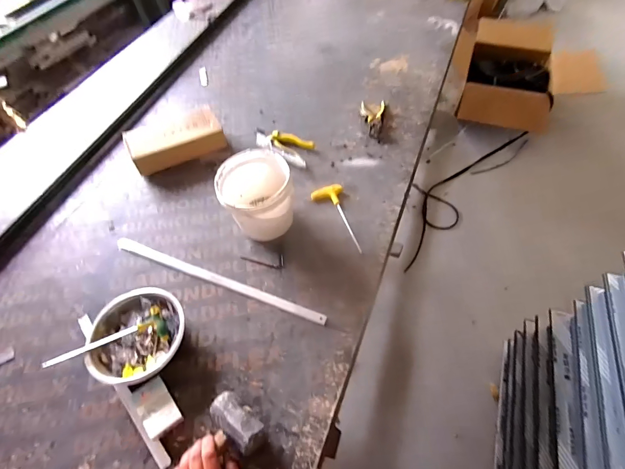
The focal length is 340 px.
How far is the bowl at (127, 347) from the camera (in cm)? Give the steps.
Edge pixels: (86, 336), (183, 336)
True size ≈ 19.1 cm
Apparent size = 183 - 86 = 97 px
Distance = focal length · true size / apparent size = 340 · 19.1 / 97 = 66.9 cm
